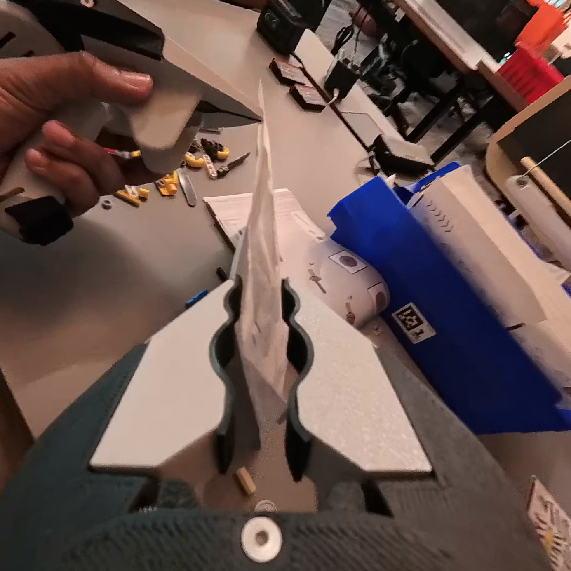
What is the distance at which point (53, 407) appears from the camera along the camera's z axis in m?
0.183

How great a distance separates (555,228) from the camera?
40.8cm

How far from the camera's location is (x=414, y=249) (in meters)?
0.330

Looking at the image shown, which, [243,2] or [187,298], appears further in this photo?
[243,2]

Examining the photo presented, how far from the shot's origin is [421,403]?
3.05 inches

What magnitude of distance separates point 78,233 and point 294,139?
0.349 meters

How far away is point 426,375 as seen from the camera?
14.58 inches

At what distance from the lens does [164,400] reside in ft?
0.240

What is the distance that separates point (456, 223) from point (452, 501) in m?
0.285

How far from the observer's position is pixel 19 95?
15.8 cm

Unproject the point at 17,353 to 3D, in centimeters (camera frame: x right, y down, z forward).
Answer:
(-16.4, 4.3, 18.8)

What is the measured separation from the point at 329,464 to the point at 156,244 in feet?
0.845

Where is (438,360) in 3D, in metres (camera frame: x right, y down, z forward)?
(0.158, 0.081, 0.354)

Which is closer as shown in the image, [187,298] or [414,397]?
[414,397]

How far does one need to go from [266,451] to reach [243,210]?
240mm

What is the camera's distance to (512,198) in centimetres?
44.3

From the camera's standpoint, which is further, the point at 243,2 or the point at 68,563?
the point at 243,2

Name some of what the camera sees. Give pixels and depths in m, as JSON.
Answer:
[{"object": "booklet", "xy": [301, 228], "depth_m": 0.395}, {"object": "worktop", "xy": [108, 297], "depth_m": 0.236}, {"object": "bag", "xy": [264, 257], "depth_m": 0.149}, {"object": "bin", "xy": [437, 297], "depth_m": 0.331}]
